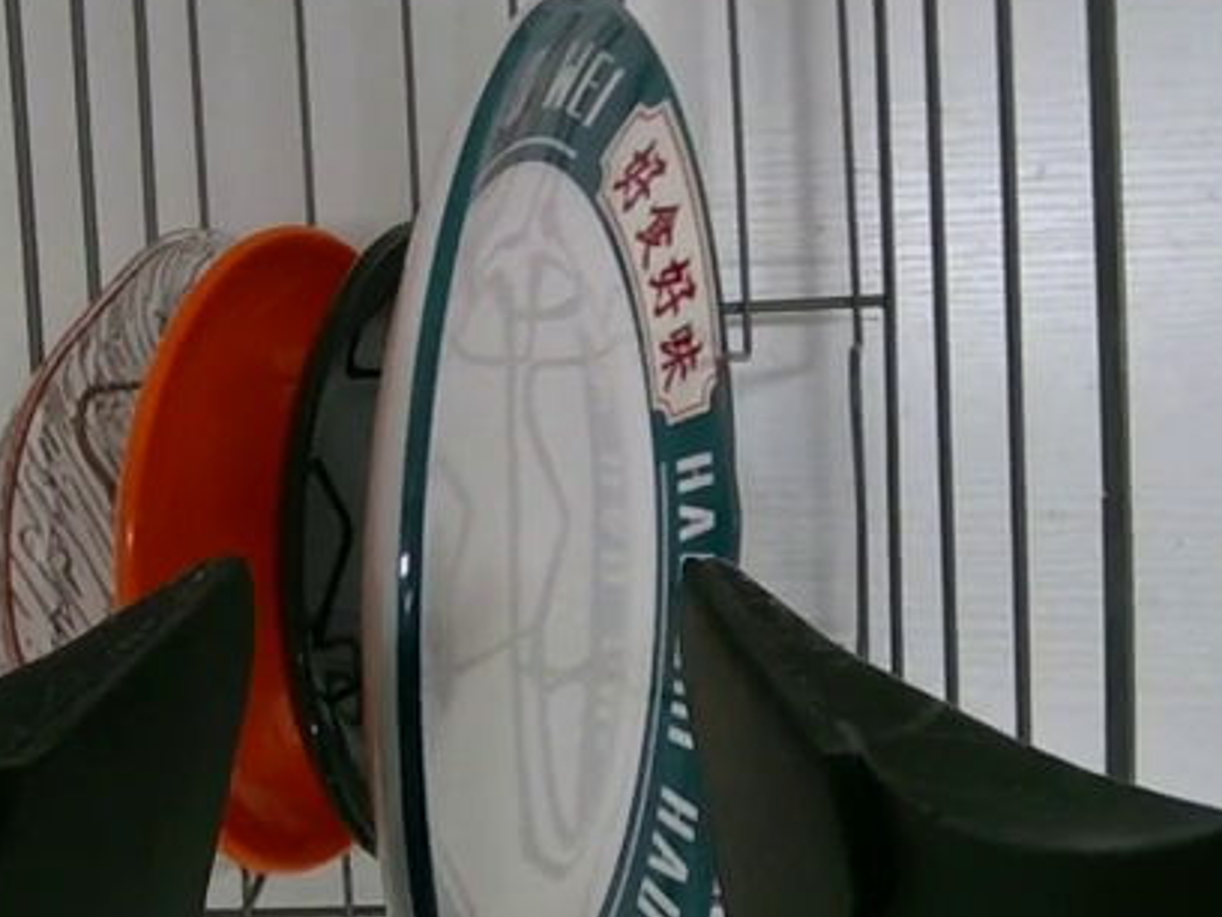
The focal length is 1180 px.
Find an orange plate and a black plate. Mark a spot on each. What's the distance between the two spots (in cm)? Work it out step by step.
Orange plate: at (199, 498), depth ≈ 22.9 cm
Black plate: at (324, 498), depth ≈ 22.5 cm
Offset across the image ≈ 2.5 cm
Depth offset = 22.9 − 22.5 = 0.4 cm
Total distance = √(offset across the image² + depth offset²) = √(2.5² + 0.4²) = 2.5 cm
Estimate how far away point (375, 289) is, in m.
0.239
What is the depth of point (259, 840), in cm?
24.6
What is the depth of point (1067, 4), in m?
0.343
